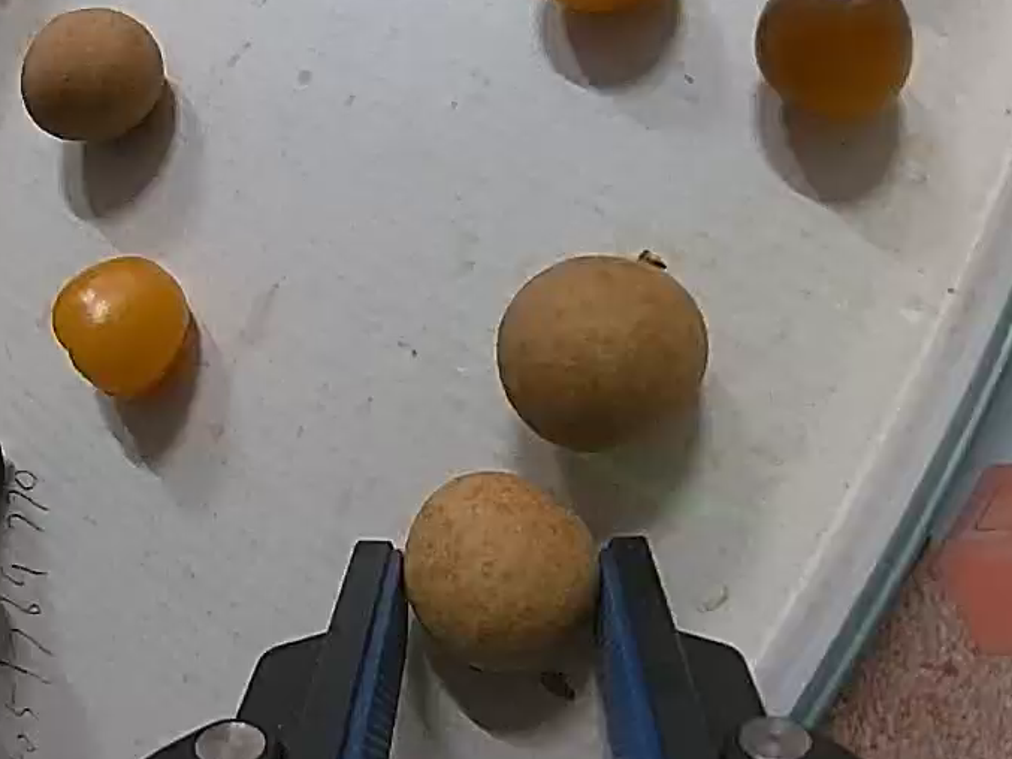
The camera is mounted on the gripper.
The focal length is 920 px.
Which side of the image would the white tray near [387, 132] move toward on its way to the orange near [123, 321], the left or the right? left
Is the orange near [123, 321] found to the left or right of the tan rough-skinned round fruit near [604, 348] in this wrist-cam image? left
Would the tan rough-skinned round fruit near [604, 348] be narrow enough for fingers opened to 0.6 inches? no
